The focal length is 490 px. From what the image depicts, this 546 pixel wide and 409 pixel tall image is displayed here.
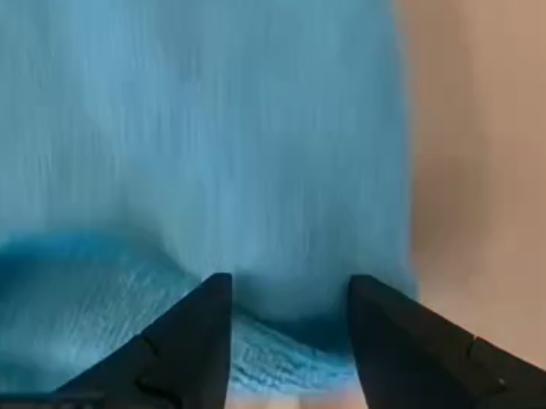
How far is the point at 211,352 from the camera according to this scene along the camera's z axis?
0.245 ft

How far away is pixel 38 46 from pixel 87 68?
0.01 meters

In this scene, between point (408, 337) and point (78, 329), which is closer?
point (408, 337)

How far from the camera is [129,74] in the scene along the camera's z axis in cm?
11.3

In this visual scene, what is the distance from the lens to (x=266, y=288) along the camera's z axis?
118mm

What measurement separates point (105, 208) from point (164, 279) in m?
0.02

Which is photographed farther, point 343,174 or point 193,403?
point 343,174

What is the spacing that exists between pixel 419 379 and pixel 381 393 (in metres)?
0.02

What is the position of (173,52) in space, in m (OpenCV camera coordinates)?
(-0.023, -0.035, 0.112)

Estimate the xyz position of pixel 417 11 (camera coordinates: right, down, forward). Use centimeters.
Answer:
(3.3, -4.4, 11.3)

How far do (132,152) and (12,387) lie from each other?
6.8cm

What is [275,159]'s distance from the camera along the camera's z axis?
0.11 meters

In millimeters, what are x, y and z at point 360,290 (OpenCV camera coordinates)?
(17, 17, 98)

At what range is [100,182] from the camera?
0.12 metres

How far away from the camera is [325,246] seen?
117mm

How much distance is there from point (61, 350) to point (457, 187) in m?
0.11

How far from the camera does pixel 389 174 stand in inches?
4.59

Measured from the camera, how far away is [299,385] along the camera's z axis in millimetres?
119

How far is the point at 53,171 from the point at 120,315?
0.04 metres

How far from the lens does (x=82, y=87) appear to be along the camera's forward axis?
11.3 cm
